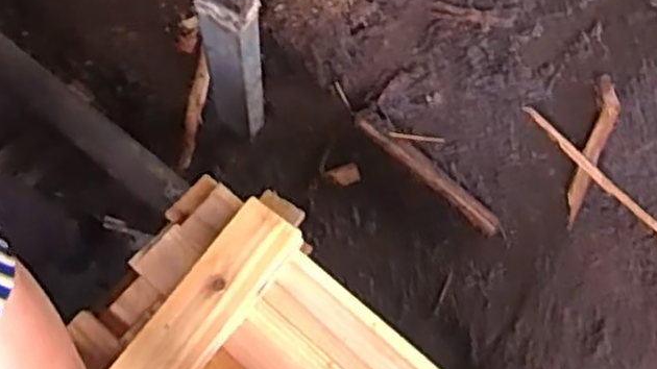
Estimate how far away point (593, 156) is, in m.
1.05
